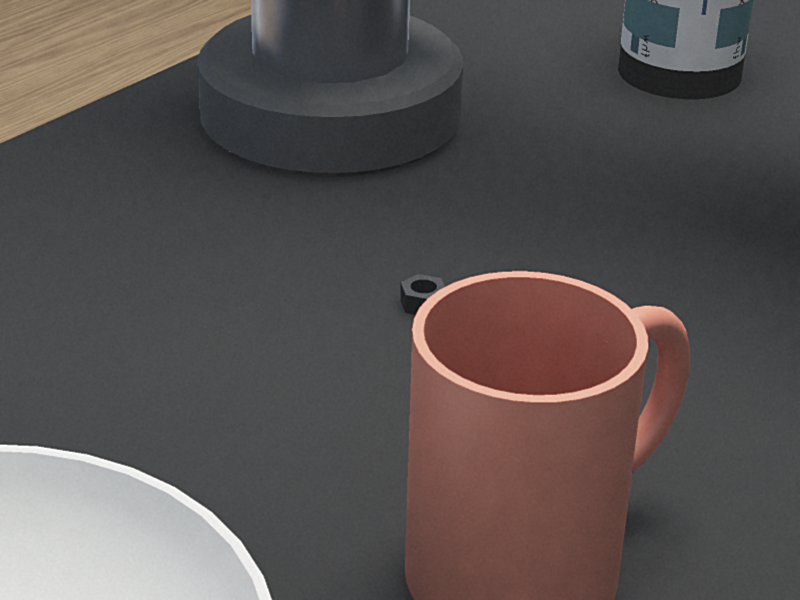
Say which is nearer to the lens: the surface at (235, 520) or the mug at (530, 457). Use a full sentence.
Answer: Comparing the surface at (235, 520) and the mug at (530, 457), the smaller distance from the camera belongs to the mug at (530, 457).
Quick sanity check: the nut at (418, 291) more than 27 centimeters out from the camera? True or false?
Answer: True.
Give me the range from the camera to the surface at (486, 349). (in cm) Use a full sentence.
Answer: From the viewpoint of this photo, the surface at (486, 349) is 48.2 centimeters away.
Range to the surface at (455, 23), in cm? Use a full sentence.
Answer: The estimated depth of the surface at (455, 23) from the camera is 85.6 centimeters.
